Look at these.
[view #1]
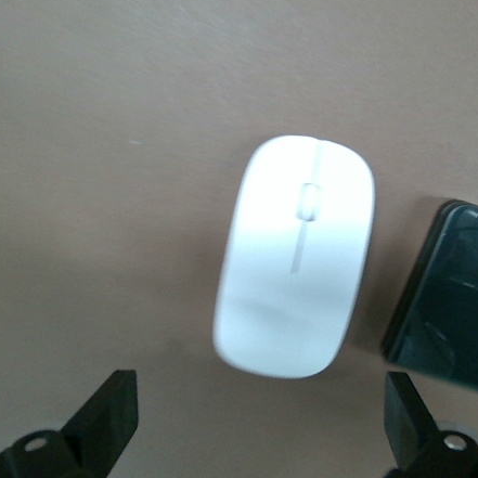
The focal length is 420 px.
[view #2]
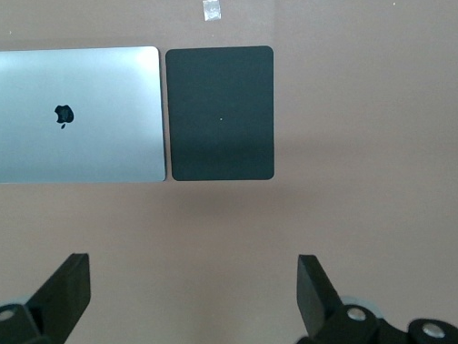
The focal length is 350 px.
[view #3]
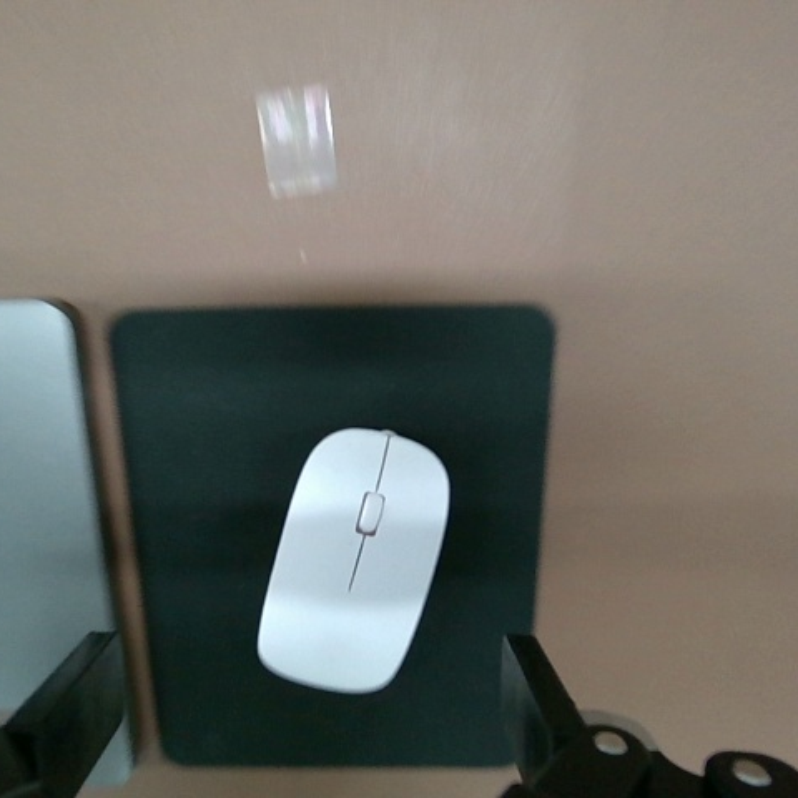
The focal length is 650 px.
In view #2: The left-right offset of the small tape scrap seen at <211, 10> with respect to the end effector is 0.2 cm to the right.
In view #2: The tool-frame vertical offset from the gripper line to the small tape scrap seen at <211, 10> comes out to 20.5 cm up.
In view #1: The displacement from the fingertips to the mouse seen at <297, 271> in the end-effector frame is 1.4 cm to the right, 3.9 cm up and 2.1 cm forward.
